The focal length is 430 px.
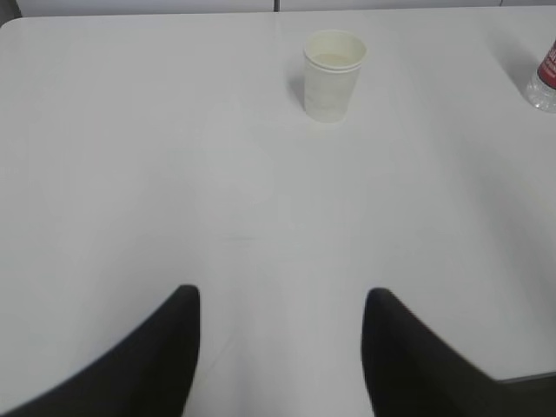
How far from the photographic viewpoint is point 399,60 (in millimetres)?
606

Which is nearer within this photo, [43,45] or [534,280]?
[534,280]

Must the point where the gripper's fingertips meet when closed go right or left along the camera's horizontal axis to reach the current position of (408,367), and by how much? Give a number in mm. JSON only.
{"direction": "right", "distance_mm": 24}

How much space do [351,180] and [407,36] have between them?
309 millimetres

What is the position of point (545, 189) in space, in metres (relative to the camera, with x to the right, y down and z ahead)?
(0.287, -0.005, 0.464)

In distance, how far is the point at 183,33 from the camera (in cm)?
62.7

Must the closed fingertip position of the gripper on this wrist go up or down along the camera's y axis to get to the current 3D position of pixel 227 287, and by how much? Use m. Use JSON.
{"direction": "down", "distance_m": 0.050}

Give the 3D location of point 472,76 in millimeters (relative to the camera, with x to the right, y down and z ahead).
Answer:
(265, -160, 588)

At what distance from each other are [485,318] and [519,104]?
31.8 centimetres

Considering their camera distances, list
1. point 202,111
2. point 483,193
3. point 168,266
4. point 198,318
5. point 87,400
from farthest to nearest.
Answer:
1. point 202,111
2. point 483,193
3. point 168,266
4. point 198,318
5. point 87,400

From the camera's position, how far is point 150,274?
383 millimetres

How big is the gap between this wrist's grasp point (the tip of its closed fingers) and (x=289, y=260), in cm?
27.9

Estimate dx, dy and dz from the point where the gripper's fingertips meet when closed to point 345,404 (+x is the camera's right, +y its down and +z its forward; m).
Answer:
(0.048, 0.125, 0.202)

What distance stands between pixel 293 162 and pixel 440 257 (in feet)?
0.593

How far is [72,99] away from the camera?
525mm

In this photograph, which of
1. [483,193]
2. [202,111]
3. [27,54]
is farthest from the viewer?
[27,54]

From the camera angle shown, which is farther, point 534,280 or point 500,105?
point 500,105

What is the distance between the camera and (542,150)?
1.645 ft

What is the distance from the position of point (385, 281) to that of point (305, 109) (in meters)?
0.240

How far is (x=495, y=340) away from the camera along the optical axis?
1.171 feet

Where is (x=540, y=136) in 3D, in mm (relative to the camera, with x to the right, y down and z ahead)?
(314, -69, 516)

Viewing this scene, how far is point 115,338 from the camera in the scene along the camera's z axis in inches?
13.64

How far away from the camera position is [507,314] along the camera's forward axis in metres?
0.373

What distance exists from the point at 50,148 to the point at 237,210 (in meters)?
0.222

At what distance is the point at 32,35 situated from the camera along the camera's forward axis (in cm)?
60.8

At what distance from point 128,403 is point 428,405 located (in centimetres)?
5.1

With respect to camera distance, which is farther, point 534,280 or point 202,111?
point 202,111
